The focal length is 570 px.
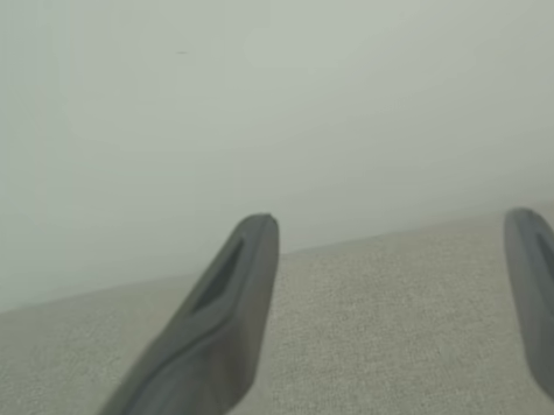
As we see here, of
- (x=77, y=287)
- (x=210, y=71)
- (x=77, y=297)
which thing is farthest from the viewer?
(x=77, y=287)

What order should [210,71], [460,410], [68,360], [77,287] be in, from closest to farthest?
[460,410]
[68,360]
[210,71]
[77,287]

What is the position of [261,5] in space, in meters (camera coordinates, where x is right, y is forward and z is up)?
(-0.016, 0.598, 0.208)

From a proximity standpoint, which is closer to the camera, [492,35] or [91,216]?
[492,35]

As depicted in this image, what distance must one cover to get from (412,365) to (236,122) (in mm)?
388

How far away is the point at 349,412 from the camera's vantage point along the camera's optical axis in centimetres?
30.9

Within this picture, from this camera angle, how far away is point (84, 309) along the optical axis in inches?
19.84

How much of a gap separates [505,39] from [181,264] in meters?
0.455

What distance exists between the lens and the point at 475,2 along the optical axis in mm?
585

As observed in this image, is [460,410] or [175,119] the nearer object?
[460,410]

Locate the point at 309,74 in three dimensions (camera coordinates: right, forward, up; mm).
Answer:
(34, 623, 144)

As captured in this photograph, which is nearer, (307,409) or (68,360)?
(307,409)

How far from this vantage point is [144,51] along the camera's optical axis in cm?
62.2

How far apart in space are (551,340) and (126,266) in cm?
67.9

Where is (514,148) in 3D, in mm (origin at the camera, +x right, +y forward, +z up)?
(283, 648, 71)

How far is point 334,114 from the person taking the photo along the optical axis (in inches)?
25.17

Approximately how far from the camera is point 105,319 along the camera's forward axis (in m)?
0.476

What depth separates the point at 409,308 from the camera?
0.381 meters

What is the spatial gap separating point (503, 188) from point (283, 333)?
401 millimetres

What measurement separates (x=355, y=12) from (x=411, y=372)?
0.407m

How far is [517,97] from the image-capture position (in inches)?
24.56

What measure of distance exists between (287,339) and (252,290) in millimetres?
299

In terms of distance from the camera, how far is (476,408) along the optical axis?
0.288m
